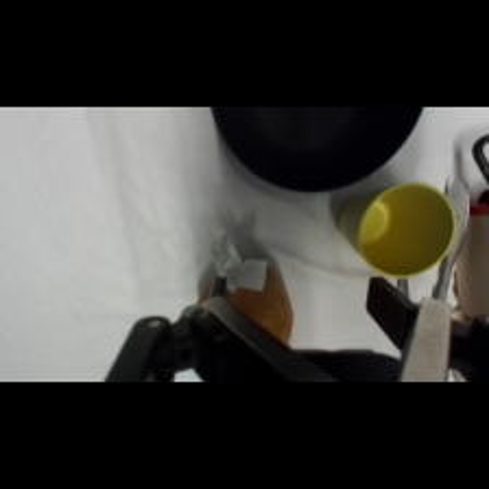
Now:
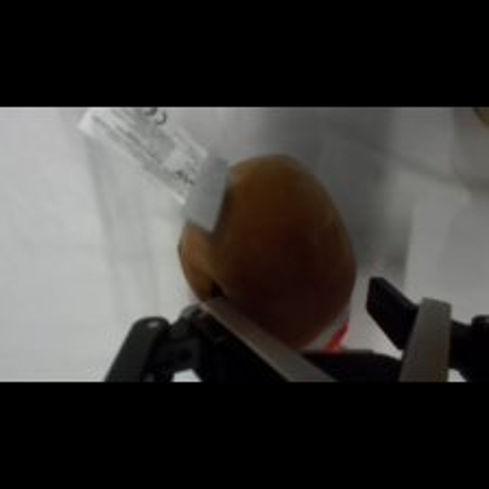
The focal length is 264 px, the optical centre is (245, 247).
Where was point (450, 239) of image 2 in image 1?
[335, 299]
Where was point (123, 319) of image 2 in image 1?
hidden
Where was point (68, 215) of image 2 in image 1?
[106, 297]
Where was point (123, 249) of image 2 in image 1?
[142, 316]
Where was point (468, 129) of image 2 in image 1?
[336, 243]
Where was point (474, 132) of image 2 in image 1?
[340, 244]
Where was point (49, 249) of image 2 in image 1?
[93, 319]
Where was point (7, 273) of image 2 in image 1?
[63, 335]
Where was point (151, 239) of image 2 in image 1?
[160, 309]
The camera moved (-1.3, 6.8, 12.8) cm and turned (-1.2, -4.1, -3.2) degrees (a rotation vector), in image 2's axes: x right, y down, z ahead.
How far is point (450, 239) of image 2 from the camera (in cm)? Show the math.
Same point in image 1: (335, 299)
Lens distortion: small
With the camera's turn undone = (335, 299) rotated by (1.2, 4.1, 3.2) degrees = (353, 300)
Disparity in x = 353 − 450 = -97 px
Pixels from centre = 353 − 245 = 108 px
Depth = (focal length × move right − pixels from centre × move ahead) / disparity = (264 × (-1.3) − 108 × 12.8) / (-97) = (-343.2 − 1382.4) / (-97) = -1725.6 / (-97) = 17.8 cm
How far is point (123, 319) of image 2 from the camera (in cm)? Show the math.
Same point in image 1: hidden, so can't triangulate
Depth ≈ 21.3 cm
